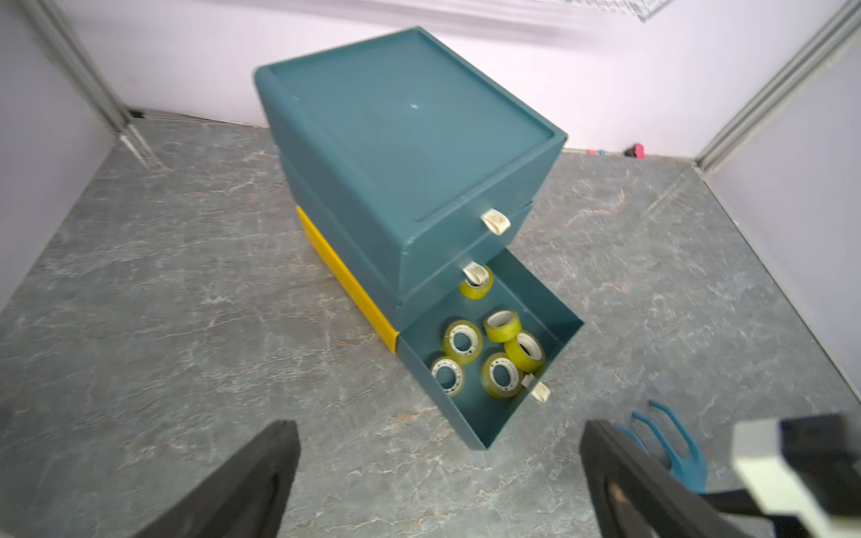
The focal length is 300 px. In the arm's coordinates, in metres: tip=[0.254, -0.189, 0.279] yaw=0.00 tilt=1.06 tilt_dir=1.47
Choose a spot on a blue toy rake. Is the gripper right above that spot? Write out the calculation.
Blue toy rake: pixel (671, 447)
Spot straight below the gripper: (392, 464)
Offset right in the picture ≈ 0.310 m
Offset up in the picture ≈ 0.014 m
Picture right, in the arm's axes = (cos(yaw), sin(yaw)) = (cos(0.00), sin(0.00)) = (1.000, 0.000)
Picture up, in the arm's axes = (-sin(yaw), cos(yaw)) = (0.000, 1.000)
Move = offset right × picture right + offset up × picture up = 0.310 × (1.000, 0.000) + 0.014 × (0.000, 1.000) = (0.310, 0.014) m
New position = tip + move = (0.254, -0.189) + (0.310, 0.014) = (0.564, -0.175) m
Distance to move = √(0.310² + 0.014²) = 0.310 m
Lined up (within 0.02 m)? 0.310 ≥ 0.02, so no
